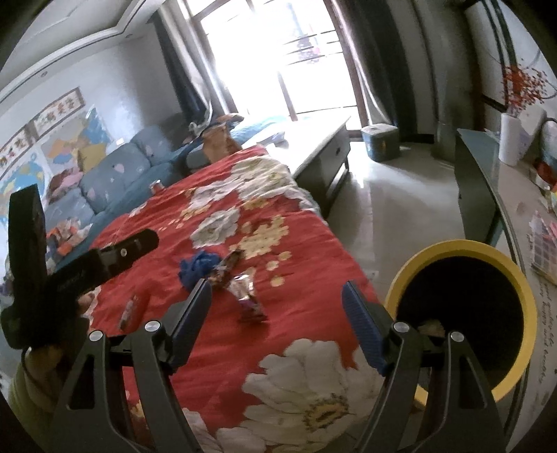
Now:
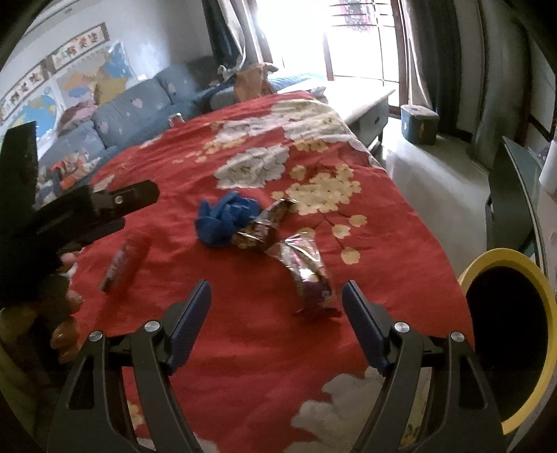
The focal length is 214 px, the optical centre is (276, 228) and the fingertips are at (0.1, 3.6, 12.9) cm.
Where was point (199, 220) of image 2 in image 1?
[181, 273]
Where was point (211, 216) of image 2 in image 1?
[188, 269]
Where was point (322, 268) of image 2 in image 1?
[252, 291]
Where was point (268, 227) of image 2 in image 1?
[224, 271]
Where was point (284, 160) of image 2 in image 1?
[236, 220]
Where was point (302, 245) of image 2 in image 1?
[243, 279]
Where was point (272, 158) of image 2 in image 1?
[228, 219]
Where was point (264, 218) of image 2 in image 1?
[222, 265]
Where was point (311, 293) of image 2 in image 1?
[246, 307]
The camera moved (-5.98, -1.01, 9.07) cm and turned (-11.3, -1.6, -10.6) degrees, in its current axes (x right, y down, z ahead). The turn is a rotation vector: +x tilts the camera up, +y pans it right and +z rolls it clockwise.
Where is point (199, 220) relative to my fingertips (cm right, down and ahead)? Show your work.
Same point in image 1: (181, 273)
Lens distortion: too large to triangulate
Depth by eye ≈ 20.8 cm
Right of the camera ≈ -7.8 cm
Down from the camera ≈ -0.8 cm
From the fingertips = (right, down, depth) − fingertips = (-7.8, -0.8, 20.8) − (0.1, 3.6, 12.9) = (-7.9, -4.4, 7.9) cm
Between the fingers? no
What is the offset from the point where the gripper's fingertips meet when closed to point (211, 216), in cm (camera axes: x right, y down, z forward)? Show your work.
Same point in image 1: (188, 269)
Lens distortion: too large to triangulate
Depth by eye ≈ 20.7 cm
Right of the camera ≈ -6.5 cm
Down from the camera ≈ -1.2 cm
From the fingertips = (right, down, depth) − fingertips = (-6.5, -1.2, 20.7) − (0.1, 3.6, 12.9) = (-6.6, -4.8, 7.8) cm
Between the fingers? no
